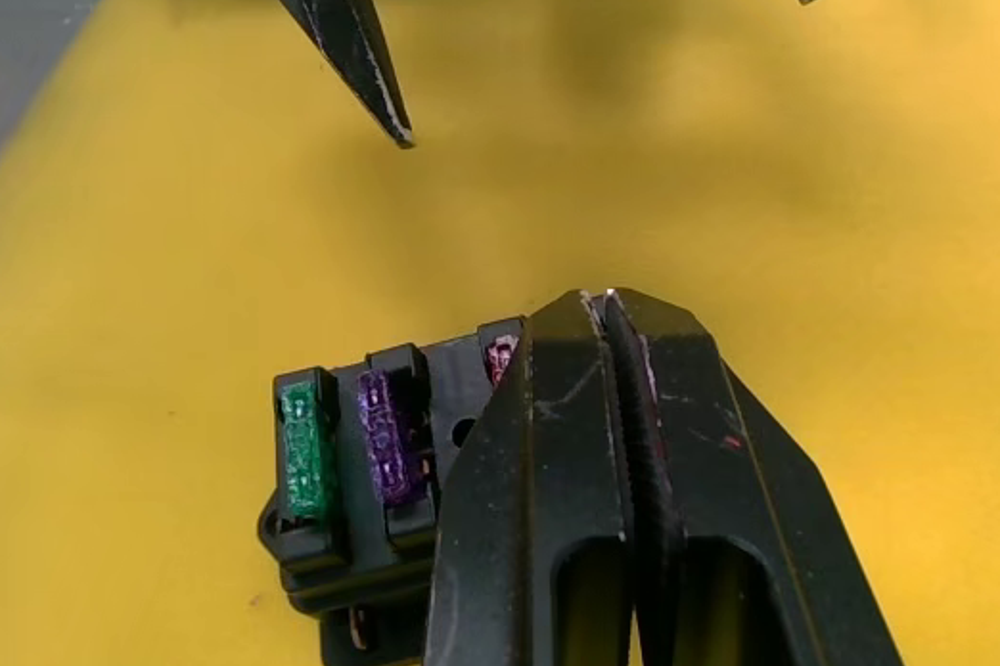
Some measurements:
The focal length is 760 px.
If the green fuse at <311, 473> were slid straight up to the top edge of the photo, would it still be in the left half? yes
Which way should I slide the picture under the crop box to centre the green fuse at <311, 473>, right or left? right
